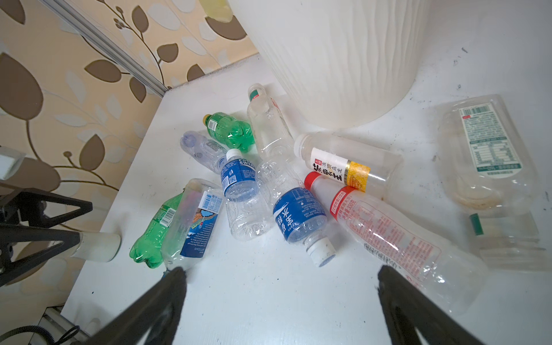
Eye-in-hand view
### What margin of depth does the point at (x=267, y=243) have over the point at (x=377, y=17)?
Looks like 12.8 cm.

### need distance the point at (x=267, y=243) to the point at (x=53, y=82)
75.7 cm

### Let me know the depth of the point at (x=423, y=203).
Roughly 24.0 cm.

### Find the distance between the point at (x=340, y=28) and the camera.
It's roughly 18.6 cm from the lens.

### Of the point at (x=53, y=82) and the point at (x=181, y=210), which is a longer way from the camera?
The point at (x=53, y=82).

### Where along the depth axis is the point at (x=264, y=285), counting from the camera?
Roughly 28.8 cm.

